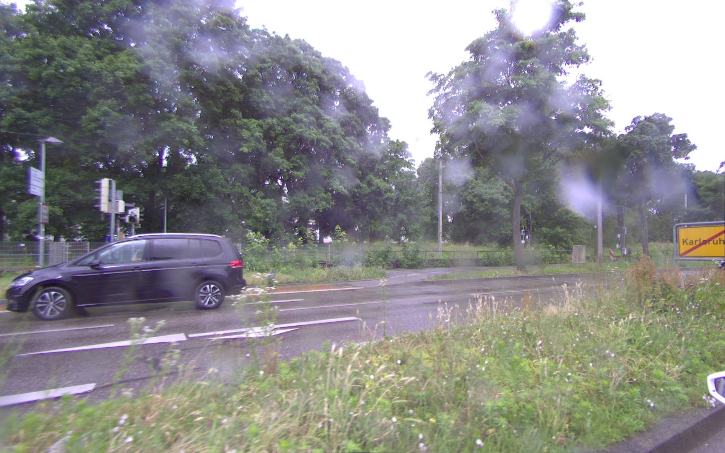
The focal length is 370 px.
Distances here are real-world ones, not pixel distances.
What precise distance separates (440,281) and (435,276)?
249 mm

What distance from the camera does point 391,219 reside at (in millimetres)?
38538

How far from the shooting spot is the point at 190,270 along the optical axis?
8141 mm

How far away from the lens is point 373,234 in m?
62.1

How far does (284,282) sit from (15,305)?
23.4 ft

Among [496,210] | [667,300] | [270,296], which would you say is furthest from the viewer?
[496,210]

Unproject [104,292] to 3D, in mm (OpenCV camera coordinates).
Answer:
(-5228, 1218, 7434)

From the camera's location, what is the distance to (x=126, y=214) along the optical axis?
21136mm

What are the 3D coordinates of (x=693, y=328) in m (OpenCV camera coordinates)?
(3.77, 1.10, 4.28)

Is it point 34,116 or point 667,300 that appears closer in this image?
point 667,300

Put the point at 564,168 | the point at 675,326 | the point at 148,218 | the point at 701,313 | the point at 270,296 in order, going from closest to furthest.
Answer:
the point at 675,326 < the point at 701,313 < the point at 270,296 < the point at 148,218 < the point at 564,168

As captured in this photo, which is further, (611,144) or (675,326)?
(611,144)

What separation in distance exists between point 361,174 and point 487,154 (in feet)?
66.8

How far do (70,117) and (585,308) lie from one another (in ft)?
88.4

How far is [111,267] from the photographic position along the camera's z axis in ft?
24.7

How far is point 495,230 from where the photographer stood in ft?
127

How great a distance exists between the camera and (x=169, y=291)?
7.98 m

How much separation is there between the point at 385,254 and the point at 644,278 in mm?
13452

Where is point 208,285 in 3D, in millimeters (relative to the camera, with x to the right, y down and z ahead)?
(-3508, 1207, 8301)

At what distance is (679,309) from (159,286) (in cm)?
890

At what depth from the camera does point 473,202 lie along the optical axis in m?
38.1

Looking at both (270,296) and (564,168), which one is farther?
(564,168)

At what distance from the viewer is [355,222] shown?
34.5 m
